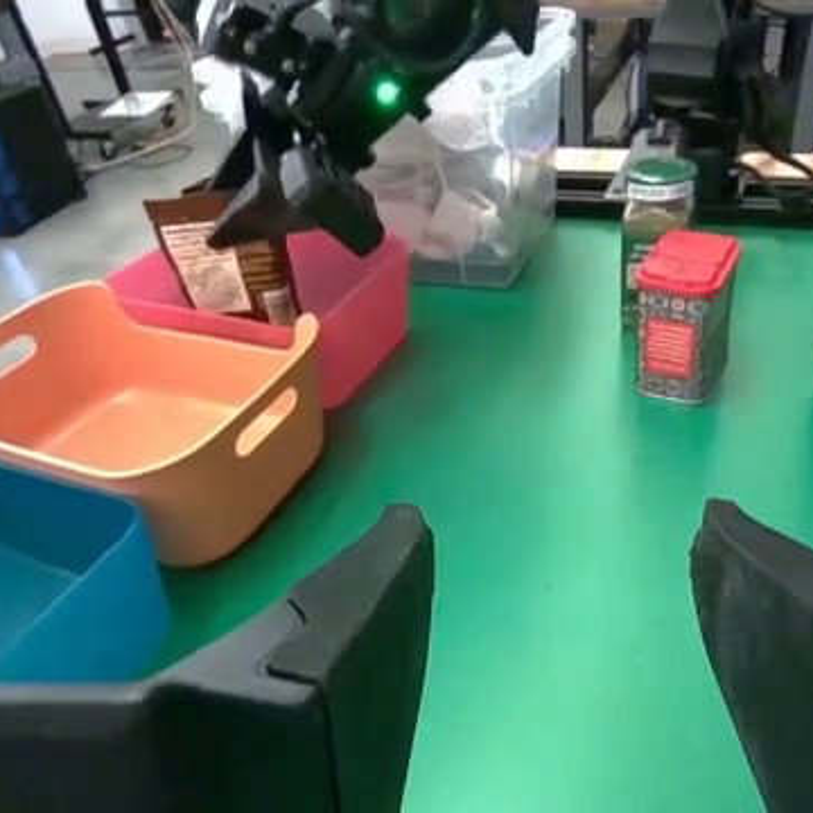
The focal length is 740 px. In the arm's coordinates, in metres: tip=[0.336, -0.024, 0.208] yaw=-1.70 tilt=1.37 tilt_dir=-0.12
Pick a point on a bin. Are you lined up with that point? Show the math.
Bin: pixel (348, 306)
Spot straight below the gripper: below the picture
Offset right in the picture ≈ -0.108 m
Offset up in the picture ≈ 0.359 m
Picture right, in the arm's axes = (cos(yaw), sin(yaw)) = (cos(-1.70), sin(-1.70)) = (-0.129, -0.992)
Picture up, in the arm's axes = (-sin(yaw), cos(yaw)) = (0.992, -0.129)
Move = offset right × picture right + offset up × picture up = -0.108 × (-0.129, -0.992) + 0.359 × (0.992, -0.129) = (0.370, 0.061) m
Goal = tip + move = (0.336, -0.024) + (0.370, 0.061) = (0.706, 0.037) m
Distance to move = √(0.370² + 0.061²) = 0.375 m
Lined up (within 0.02 m)? 0.375 ≥ 0.02, so no
